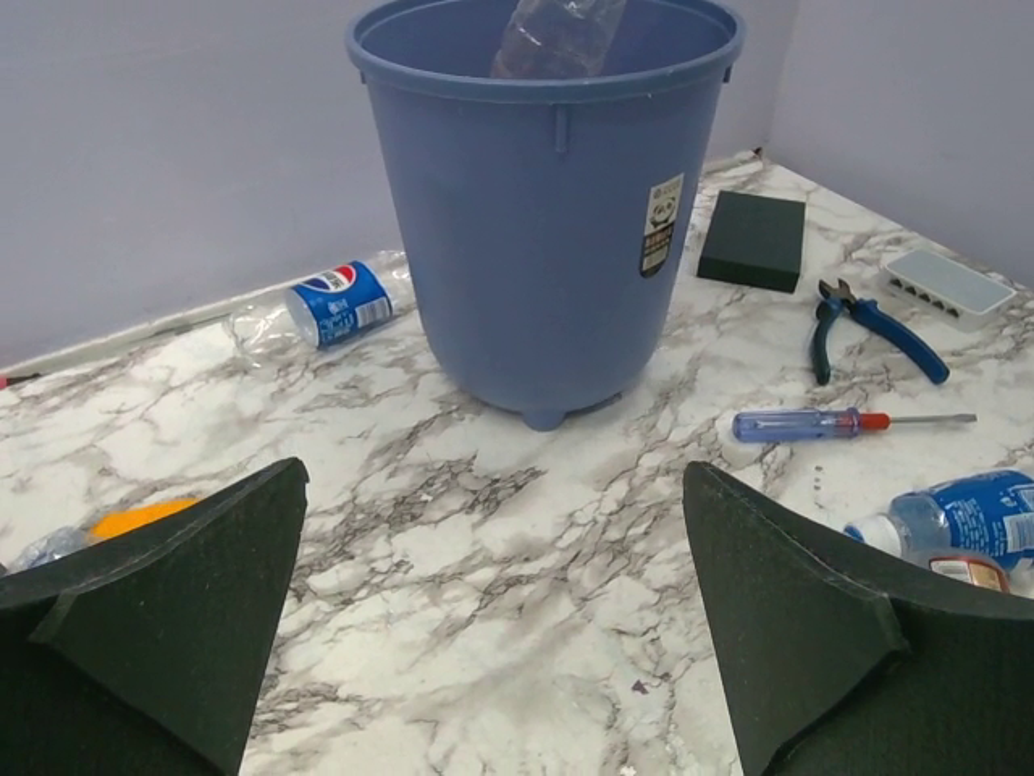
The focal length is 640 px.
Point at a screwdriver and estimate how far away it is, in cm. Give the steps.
Position in the image: (763, 424)
Endpoints: (734, 427), (976, 419)
Size in pixels = √((976 − 734)² + (427 − 419)²) = 242 px
Actual size ≈ 19.5 cm
Distance from the camera = focal length × actual size ÷ size in pixels = 640 × 19.5 ÷ 242 = 51.6 cm
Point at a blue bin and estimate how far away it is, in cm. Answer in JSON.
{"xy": [543, 194], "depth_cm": 34.5}
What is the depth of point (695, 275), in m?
0.671
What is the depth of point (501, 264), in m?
0.384
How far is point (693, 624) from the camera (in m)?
0.394
